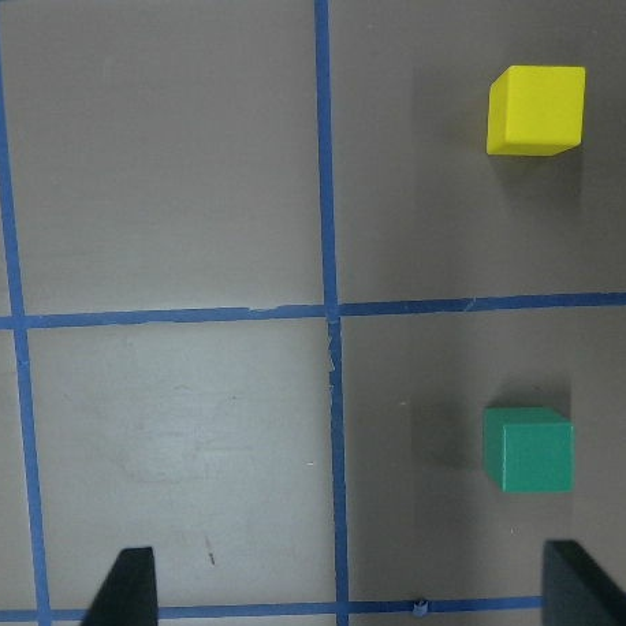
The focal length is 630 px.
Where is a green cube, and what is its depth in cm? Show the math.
Location: (526, 440)
Endpoints: (484, 449), (573, 449)
Apparent size = 573 - 484 = 89 px
Physical size ≈ 6.2 cm
Distance = focal length · physical size / apparent size = 630 · 6.2 / 89 = 43.9 cm
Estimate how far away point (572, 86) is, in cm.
41.1
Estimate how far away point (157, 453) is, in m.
0.496
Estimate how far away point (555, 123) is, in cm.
41.5
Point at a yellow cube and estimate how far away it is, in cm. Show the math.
Location: (535, 101)
Endpoints: (490, 108), (582, 113)
Apparent size = √((582 - 490)² + (113 - 108)²) = 92 px
Physical size ≈ 6.0 cm
Distance = focal length · physical size / apparent size = 630 · 6.0 / 92 = 41.1 cm
